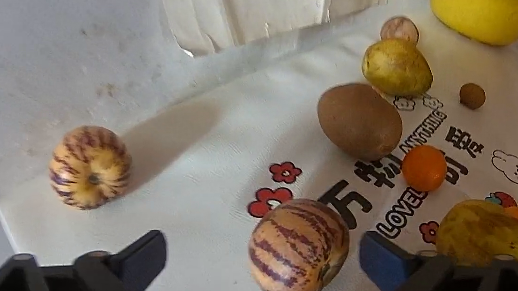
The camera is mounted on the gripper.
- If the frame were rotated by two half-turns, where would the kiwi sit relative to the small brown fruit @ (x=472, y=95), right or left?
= left
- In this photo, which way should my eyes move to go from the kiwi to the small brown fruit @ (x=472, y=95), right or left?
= right
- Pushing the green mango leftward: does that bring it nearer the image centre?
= yes
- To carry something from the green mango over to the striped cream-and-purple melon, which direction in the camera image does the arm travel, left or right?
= left
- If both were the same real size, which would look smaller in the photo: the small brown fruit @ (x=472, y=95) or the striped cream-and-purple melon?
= the small brown fruit
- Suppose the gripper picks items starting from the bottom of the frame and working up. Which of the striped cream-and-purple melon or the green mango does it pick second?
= the green mango
